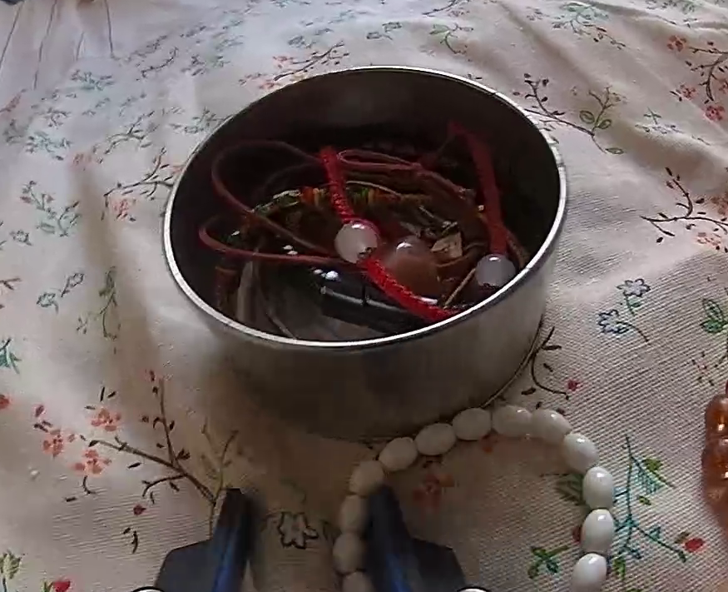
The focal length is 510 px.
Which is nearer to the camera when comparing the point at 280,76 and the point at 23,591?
the point at 23,591

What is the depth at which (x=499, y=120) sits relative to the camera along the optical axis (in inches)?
5.25

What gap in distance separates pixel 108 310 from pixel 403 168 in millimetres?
117

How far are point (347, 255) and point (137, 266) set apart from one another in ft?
0.273

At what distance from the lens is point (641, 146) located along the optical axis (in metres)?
0.182

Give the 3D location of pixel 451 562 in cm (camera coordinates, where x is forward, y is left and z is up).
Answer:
(8.6, -1.8, -4.9)

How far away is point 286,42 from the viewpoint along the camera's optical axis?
289mm

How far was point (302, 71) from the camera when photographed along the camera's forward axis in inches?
9.91

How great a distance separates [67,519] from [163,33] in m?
0.439

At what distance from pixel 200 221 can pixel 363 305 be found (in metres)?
0.049

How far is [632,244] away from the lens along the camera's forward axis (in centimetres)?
15.3

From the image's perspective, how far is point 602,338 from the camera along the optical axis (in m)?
0.131

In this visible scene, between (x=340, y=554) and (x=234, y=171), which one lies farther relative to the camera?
(x=234, y=171)

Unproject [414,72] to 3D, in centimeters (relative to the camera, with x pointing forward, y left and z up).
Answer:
(14.4, -1.7, 6.7)

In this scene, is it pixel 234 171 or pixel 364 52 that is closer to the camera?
pixel 234 171

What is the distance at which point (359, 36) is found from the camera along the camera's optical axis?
0.260 meters

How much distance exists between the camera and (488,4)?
0.253 meters
